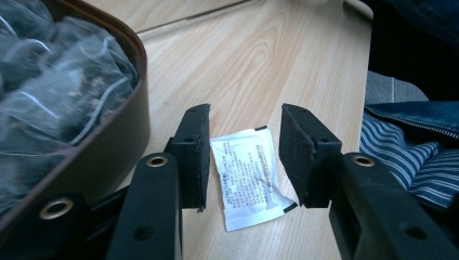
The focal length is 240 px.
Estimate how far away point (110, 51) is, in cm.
12.5
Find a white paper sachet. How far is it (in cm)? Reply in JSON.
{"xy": [256, 203], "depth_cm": 15.6}
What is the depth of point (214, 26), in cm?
25.0
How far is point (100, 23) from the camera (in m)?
0.126
